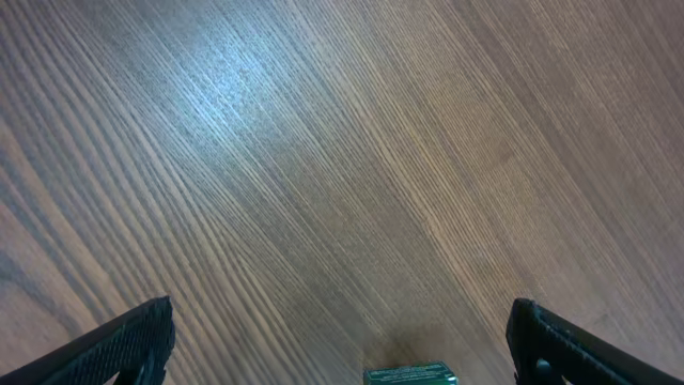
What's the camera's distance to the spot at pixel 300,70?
Close to 10 inches.
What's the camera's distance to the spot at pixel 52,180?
Close to 9 inches.
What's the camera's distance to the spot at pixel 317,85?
Close to 10 inches.
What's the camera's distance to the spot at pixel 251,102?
Close to 10 inches.
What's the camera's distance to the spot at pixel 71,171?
Close to 9 inches.
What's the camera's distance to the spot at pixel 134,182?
Close to 9 inches.
